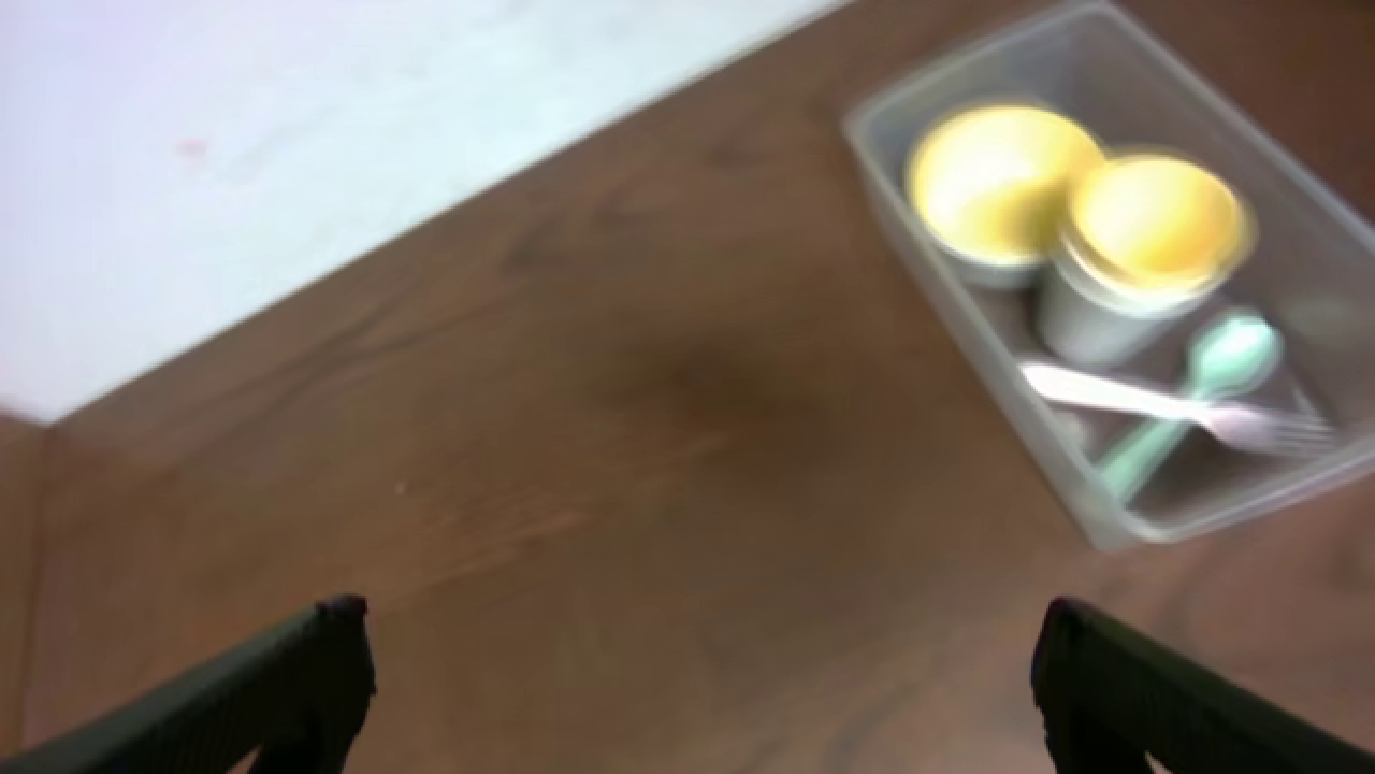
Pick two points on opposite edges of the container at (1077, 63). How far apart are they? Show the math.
Actual size ≈ 26.0 cm
Edge pixels: (982, 376), (1298, 165)
Size in pixels = √((1298 - 982)² + (376 - 165)²) = 380 px
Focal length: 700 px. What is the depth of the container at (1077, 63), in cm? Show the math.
Distance from the camera = focal length · actual size / size in pixels = 700 · 26.0 / 380 = 47.9 cm
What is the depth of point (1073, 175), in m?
0.45
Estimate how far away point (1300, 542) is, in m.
0.39
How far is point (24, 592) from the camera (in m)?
0.62
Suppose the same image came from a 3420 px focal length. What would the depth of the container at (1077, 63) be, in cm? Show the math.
Distance from the camera = focal length · actual size / size in pixels = 3420 · 26.0 / 380 = 234.0 cm
